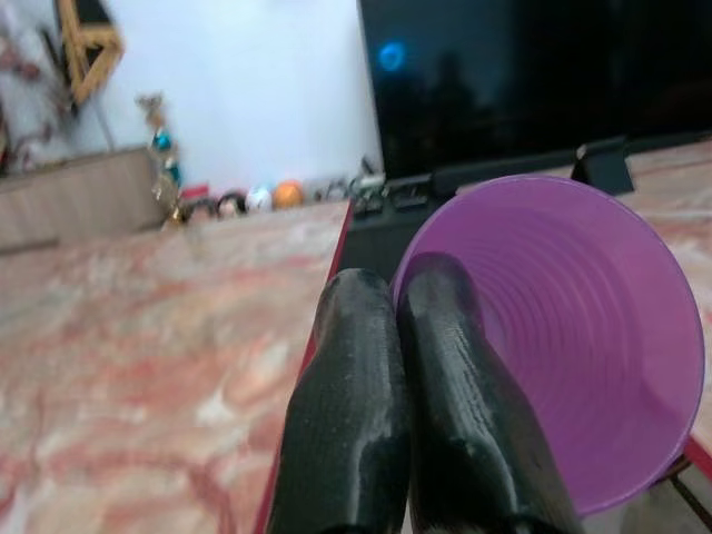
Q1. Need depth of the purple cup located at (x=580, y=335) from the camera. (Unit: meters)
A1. about 0.131 meters

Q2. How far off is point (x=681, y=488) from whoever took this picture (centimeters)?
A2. about 94.9 centimeters

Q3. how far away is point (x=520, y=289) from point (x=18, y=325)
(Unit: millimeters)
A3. about 718 millimeters

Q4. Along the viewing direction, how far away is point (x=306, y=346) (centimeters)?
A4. about 42.9 centimeters

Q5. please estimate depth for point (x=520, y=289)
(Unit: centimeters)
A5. about 14.3 centimeters

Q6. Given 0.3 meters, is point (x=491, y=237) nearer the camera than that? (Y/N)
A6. Y

